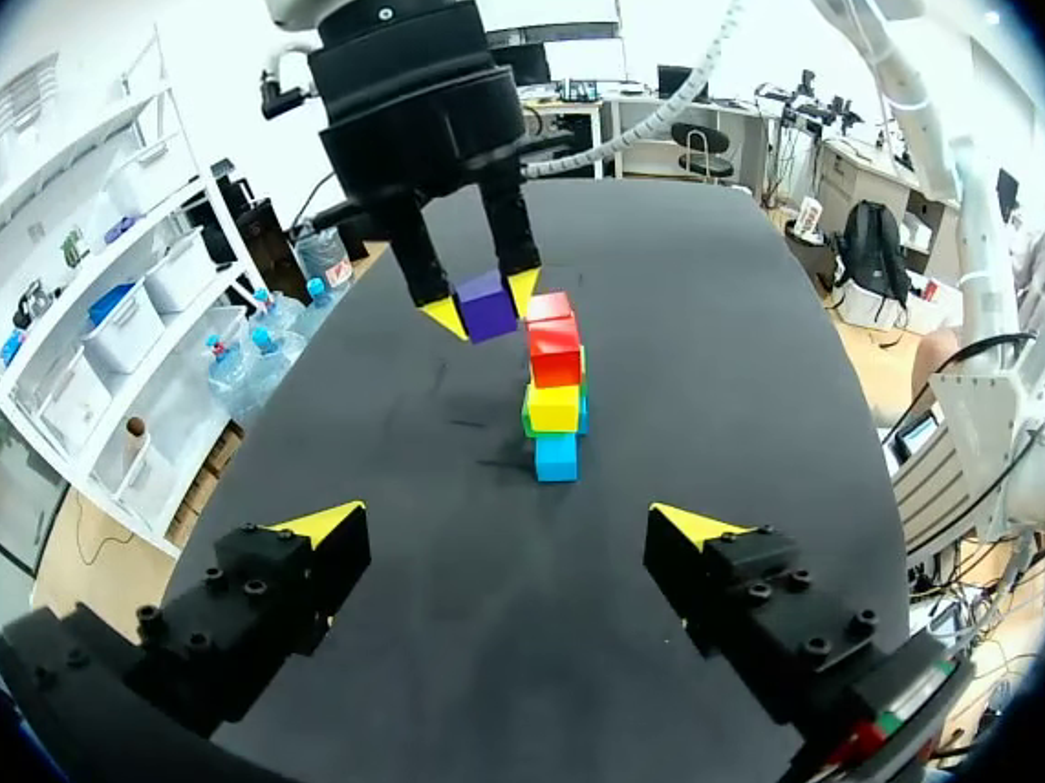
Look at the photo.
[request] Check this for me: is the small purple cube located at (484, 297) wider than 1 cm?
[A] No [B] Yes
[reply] B
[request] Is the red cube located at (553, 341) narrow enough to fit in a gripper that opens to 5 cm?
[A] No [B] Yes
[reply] B
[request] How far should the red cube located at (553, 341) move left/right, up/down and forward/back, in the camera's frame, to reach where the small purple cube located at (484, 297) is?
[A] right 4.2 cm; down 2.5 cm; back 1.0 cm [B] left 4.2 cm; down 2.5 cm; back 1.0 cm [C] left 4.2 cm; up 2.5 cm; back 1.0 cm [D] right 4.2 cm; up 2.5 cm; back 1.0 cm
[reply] C
